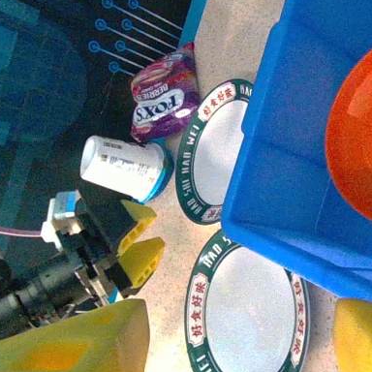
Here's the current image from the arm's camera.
### Tell me the sideways distance I'd have to cover to line up with the bin at [311, 164].
1: 2.4 inches left
2: 2.4 inches right
2: 2.4 inches right

### Along the approach direction, how far must the gripper still advance to reach the bin at [311, 164]?
1: 4.3 inches
2: 8.6 inches
2: 8.6 inches

